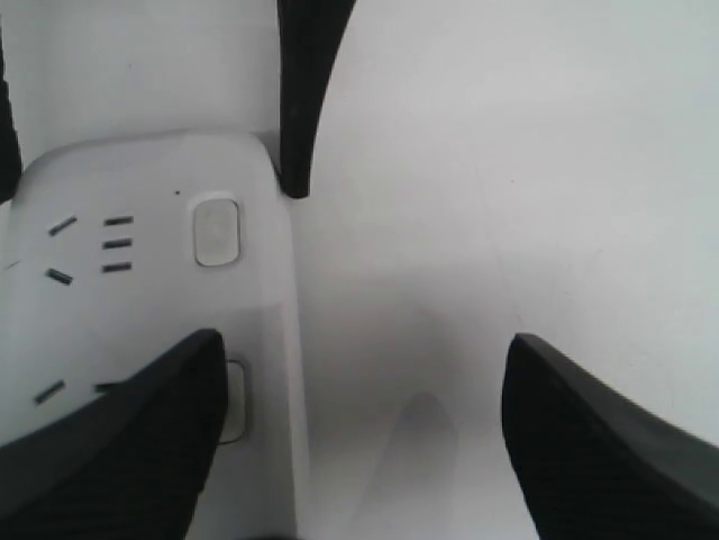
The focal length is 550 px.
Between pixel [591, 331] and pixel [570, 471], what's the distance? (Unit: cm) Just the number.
7.6

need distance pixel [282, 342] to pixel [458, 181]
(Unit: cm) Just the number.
7.2

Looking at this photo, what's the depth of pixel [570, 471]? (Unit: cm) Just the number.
8.0

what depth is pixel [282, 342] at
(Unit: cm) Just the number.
12.4

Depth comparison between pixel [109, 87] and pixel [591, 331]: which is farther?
pixel [109, 87]

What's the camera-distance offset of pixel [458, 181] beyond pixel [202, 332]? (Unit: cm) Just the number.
5.1

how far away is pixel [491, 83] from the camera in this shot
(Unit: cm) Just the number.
17.1

